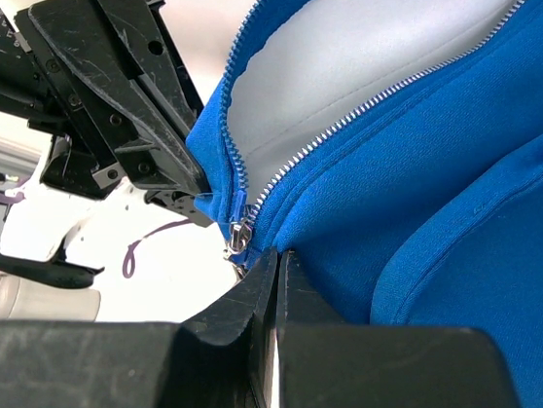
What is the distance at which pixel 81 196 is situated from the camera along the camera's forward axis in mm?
367

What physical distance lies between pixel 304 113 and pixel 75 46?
116mm

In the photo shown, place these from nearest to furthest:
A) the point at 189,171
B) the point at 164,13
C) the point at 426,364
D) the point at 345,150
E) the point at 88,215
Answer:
the point at 426,364
the point at 345,150
the point at 189,171
the point at 88,215
the point at 164,13

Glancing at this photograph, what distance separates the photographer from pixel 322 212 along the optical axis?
0.471 feet

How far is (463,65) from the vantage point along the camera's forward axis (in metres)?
0.157

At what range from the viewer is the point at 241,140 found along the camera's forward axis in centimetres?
16.6

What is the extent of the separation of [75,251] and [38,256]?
0.040 metres

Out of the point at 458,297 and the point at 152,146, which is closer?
the point at 458,297

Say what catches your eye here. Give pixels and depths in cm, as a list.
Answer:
- slider (236, 232): 16.0 cm

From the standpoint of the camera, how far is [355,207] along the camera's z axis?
146mm

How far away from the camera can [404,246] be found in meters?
0.155

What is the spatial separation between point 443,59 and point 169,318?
525 millimetres

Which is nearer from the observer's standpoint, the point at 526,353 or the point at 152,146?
the point at 526,353

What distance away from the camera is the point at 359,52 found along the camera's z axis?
0.542 feet

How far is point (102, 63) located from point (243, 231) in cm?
11.0

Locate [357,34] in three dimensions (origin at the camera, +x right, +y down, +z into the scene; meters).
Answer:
(0.038, -0.074, 0.166)

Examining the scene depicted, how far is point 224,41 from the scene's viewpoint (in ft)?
2.010

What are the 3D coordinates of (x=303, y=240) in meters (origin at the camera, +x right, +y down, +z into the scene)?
(0.012, 0.014, 0.147)
